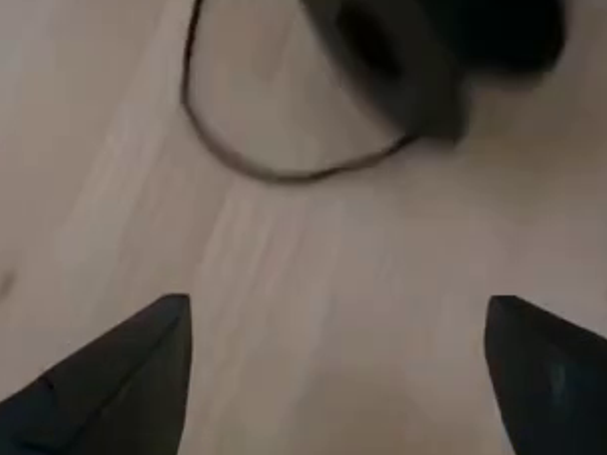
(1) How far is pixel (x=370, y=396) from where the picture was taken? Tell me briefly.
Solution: Pixel (x=370, y=396) lies at roughly 176 millimetres from the camera.
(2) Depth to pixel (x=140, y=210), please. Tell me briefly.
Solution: The estimated depth of pixel (x=140, y=210) from the camera is 192 millimetres.
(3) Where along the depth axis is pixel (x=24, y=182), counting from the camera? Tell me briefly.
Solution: The depth of pixel (x=24, y=182) is 196 millimetres.
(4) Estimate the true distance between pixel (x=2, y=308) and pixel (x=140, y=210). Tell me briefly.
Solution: Pixel (x=2, y=308) and pixel (x=140, y=210) sit about 49 millimetres from each other.
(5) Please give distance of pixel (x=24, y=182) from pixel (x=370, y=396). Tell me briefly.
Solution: As the crow flies, pixel (x=24, y=182) to pixel (x=370, y=396) is 122 millimetres.
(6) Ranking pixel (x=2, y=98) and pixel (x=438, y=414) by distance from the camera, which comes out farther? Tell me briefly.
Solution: Between pixel (x=2, y=98) and pixel (x=438, y=414), the one lying at greater depth is pixel (x=2, y=98).
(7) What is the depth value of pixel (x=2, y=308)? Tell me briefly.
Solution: The depth of pixel (x=2, y=308) is 187 millimetres.
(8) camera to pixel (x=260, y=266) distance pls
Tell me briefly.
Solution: Relative to the camera, pixel (x=260, y=266) sits at a depth of 187 millimetres.
